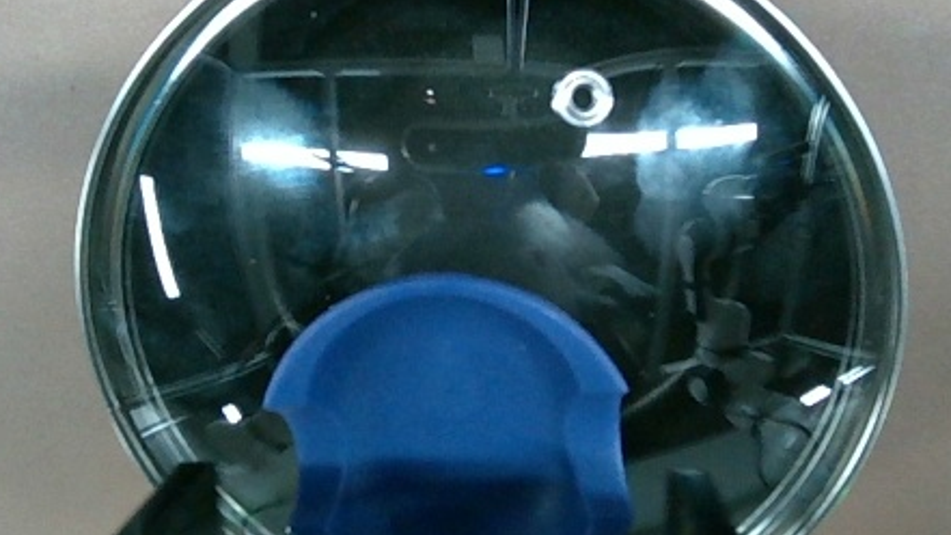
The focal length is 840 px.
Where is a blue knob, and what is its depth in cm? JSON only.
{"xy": [449, 426], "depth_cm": 13.3}
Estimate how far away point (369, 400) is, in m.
0.13
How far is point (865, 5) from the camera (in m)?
0.24
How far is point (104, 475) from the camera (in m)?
0.29
